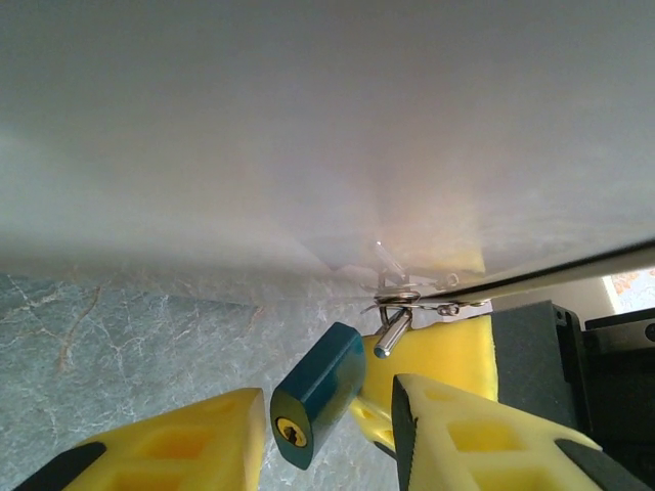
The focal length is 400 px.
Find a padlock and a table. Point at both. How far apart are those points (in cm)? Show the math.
Padlock: pixel (319, 389), depth ≈ 8.4 cm
Table: pixel (133, 338), depth ≈ 15.3 cm
Offset across the image ≈ 7.2 cm
Depth offset = 15.3 − 8.4 = 6.9 cm
Straight-line distance = √(offset across the image² + depth offset²) = √(7.2² + 6.9²) = 10.0 cm
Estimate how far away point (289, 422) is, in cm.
8.5
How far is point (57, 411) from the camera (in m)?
0.13
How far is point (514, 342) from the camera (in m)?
0.11
